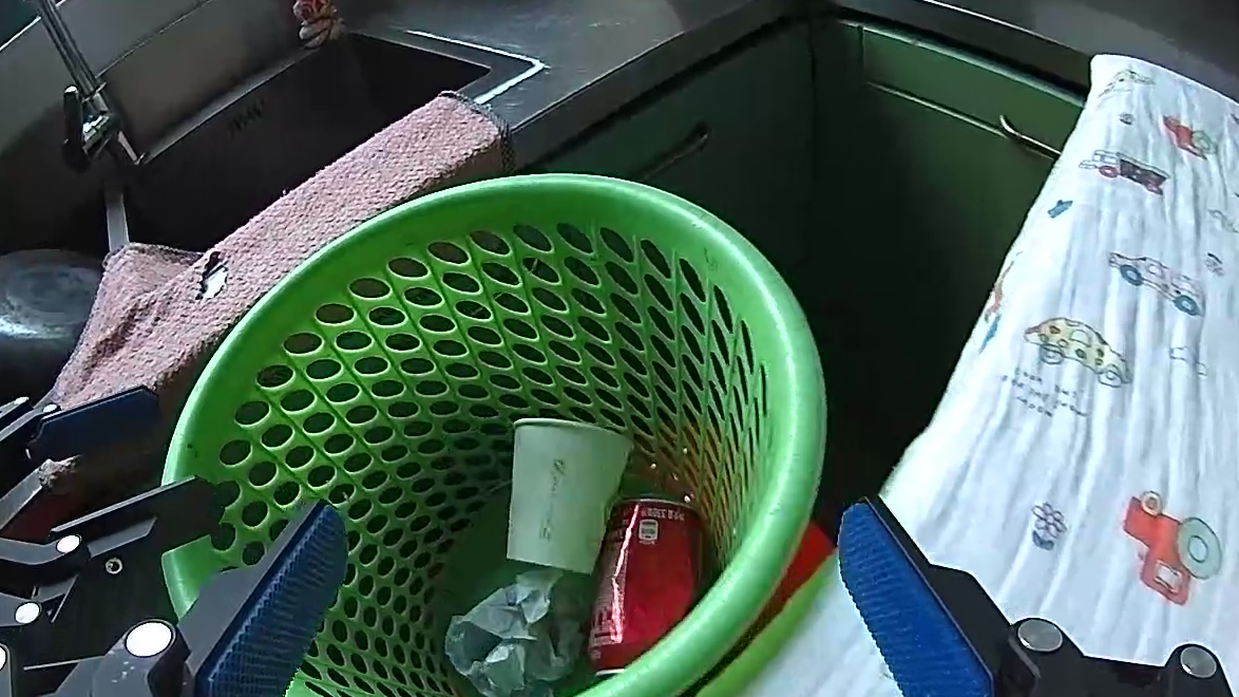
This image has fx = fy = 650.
* **the white paper cup at x=569, y=467_width:** 62mm.
* **measured distance the red cola can at x=651, y=548 to the green perforated basket at x=376, y=387:** 186mm.
* **approx. length of the white paper cup at x=569, y=467:** 90mm.
